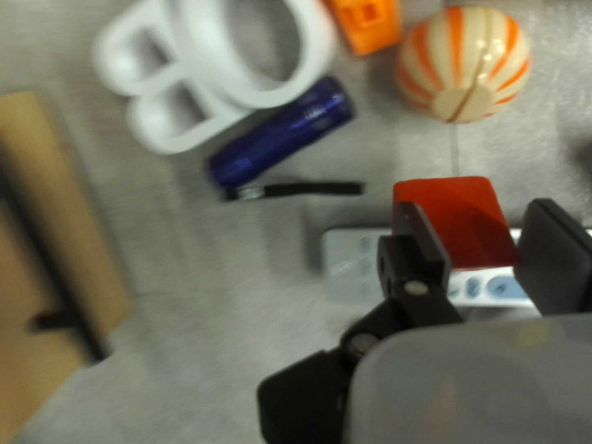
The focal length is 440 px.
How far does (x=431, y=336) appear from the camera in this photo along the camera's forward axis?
0.079m

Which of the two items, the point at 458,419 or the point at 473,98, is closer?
the point at 458,419

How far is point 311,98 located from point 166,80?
0.066 metres

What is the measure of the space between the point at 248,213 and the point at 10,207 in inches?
4.69

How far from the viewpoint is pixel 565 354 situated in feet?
0.239

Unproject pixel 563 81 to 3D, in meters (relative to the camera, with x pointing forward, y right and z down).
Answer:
(0.199, 0.123, -0.065)

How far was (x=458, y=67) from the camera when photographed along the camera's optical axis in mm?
163

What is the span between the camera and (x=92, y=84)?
0.250 metres

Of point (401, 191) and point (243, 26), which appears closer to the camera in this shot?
point (401, 191)

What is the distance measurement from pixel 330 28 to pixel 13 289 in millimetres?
209

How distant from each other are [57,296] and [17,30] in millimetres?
145

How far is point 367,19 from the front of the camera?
0.628 feet

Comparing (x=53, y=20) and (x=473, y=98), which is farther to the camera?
(x=53, y=20)

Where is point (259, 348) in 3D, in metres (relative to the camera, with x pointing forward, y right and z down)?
(0.307, -0.025, 0.087)

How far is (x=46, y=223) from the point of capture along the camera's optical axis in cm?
26.5

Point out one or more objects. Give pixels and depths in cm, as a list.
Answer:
- striped ball (462,62): 16.2 cm
- red block (453,215): 16.3 cm
- blue cylinder (280,136): 21.6 cm
- grey-and-white remote (354,264): 23.2 cm

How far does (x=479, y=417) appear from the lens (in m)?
0.065

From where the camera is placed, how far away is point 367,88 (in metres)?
0.219
